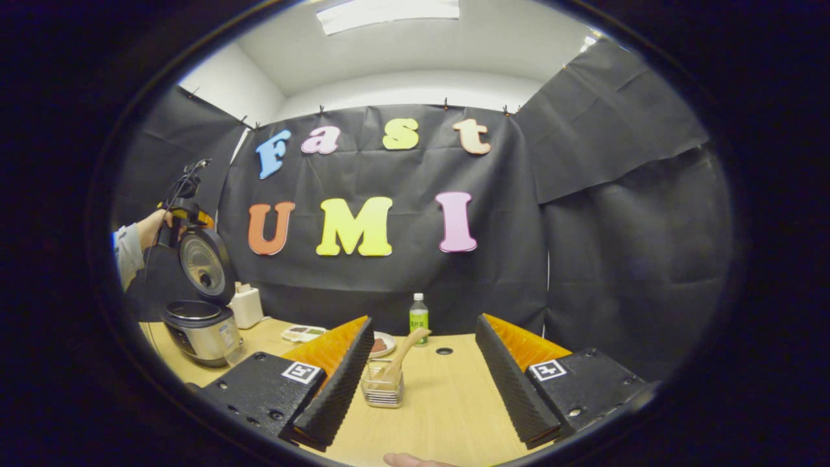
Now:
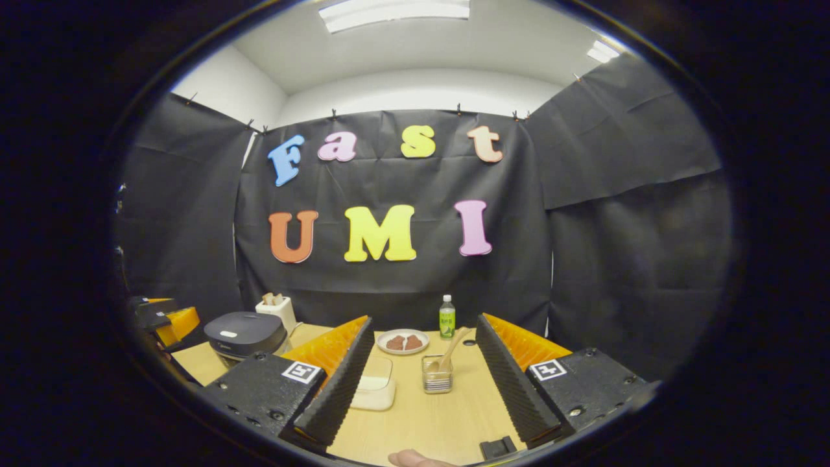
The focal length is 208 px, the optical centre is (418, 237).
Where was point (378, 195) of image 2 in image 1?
[356, 187]
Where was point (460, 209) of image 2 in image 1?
[442, 201]
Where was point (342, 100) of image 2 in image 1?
[335, 100]
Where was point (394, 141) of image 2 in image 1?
[377, 134]
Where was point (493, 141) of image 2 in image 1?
[480, 133]
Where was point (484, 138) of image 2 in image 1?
[471, 130]
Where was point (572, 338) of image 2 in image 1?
[570, 344]
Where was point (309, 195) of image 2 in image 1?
[289, 187]
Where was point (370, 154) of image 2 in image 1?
[351, 147]
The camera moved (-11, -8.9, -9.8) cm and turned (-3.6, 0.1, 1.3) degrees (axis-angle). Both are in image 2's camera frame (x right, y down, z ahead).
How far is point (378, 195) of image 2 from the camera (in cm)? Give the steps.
Match in image 1: (356, 187)
Lens distortion: too large to triangulate
Depth: about 104.9 cm
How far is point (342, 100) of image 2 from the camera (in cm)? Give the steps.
Match in image 1: (335, 100)
Lens distortion: too large to triangulate
Depth: about 141.2 cm
